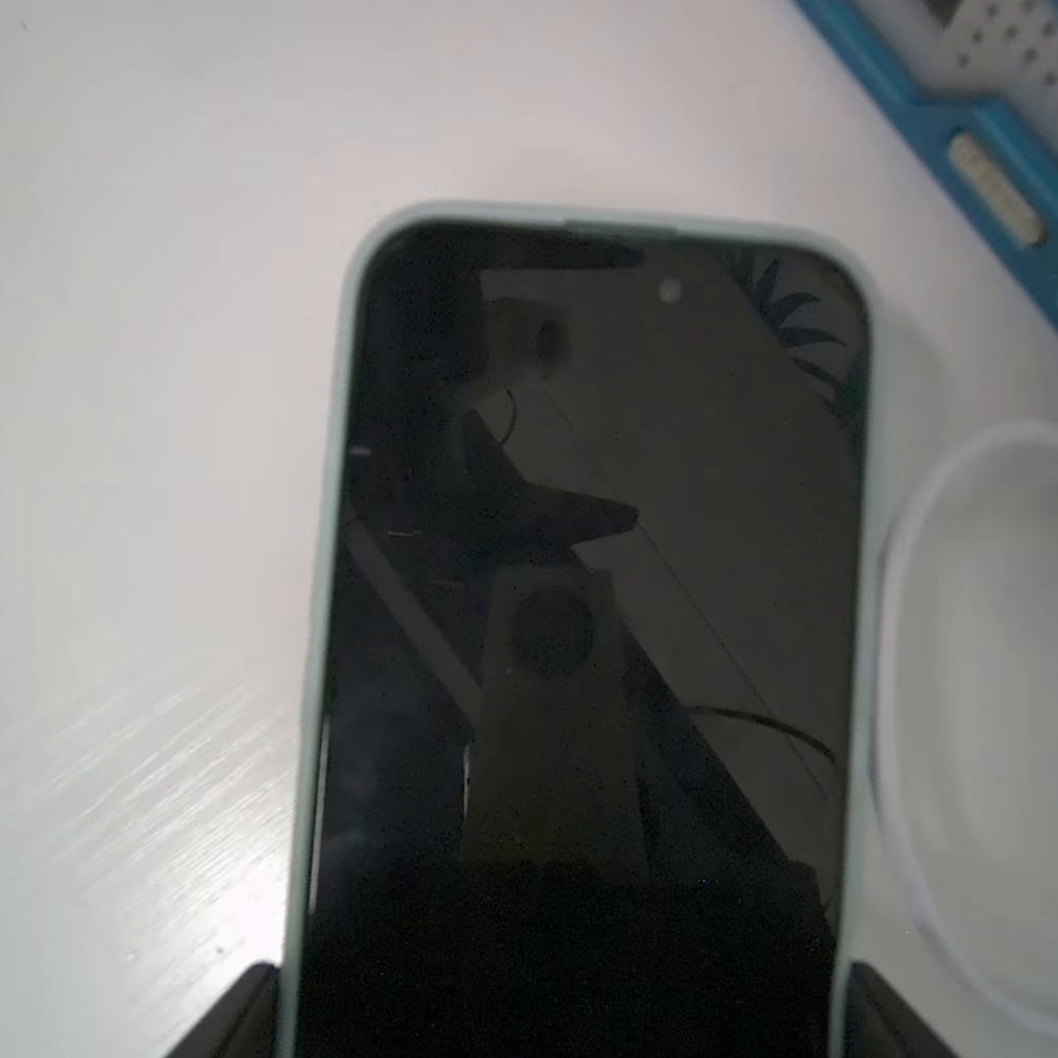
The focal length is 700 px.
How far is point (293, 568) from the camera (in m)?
0.14
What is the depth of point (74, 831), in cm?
13.6
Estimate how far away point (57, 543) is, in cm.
14.3
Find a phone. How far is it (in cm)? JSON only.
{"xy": [561, 984], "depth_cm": 8.7}
